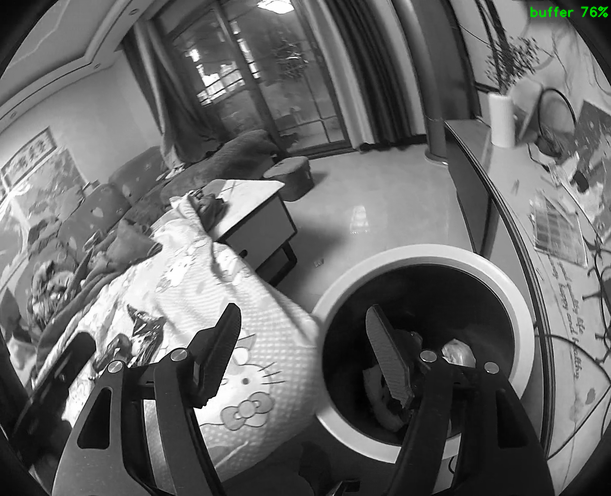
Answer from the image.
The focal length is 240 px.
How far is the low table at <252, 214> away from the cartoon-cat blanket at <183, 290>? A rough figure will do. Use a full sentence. From the low table at <252, 214> to the cartoon-cat blanket at <183, 290> it is 0.56m.
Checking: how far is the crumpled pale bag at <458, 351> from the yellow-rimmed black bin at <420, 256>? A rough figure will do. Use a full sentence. The estimated distance from the yellow-rimmed black bin at <420, 256> to the crumpled pale bag at <458, 351> is 0.17m.
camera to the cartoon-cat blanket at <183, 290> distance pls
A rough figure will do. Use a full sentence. The cartoon-cat blanket at <183, 290> lies at roughly 0.33m from the camera.
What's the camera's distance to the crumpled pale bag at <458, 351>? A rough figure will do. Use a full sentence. In this image, the depth of the crumpled pale bag at <458, 351> is roughly 0.28m.
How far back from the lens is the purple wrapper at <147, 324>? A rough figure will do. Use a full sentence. The distance between the lens and the purple wrapper at <147, 324> is 0.27m.
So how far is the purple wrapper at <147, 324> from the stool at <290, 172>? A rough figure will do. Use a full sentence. The distance from the purple wrapper at <147, 324> to the stool at <290, 172> is 1.41m.
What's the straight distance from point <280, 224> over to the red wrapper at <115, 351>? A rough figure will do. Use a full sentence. A string stretched from point <280, 224> to the red wrapper at <115, 351> would measure 0.81m.
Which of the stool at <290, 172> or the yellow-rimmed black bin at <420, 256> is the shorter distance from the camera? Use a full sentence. Of the two, the stool at <290, 172> and the yellow-rimmed black bin at <420, 256>, the one nearest the camera is the yellow-rimmed black bin.
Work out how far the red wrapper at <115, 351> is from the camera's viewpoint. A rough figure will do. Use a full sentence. By my estimate, the red wrapper at <115, 351> is 0.24m from the camera.
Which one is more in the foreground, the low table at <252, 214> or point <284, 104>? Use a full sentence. When the low table at <252, 214> and point <284, 104> are compared by distance to the camera, the closer is the low table at <252, 214>.
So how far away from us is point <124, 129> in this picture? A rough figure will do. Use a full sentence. In this image, the depth of point <124, 129> is roughly 2.27m.
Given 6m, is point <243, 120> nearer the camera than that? Yes.
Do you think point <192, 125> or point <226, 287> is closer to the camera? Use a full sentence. Looking at point <192, 125> and point <226, 287>, the camera sits closer to point <226, 287>.
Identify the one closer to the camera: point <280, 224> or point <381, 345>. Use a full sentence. Comparing point <280, 224> with point <381, 345>, the nearer to the camera is point <381, 345>.
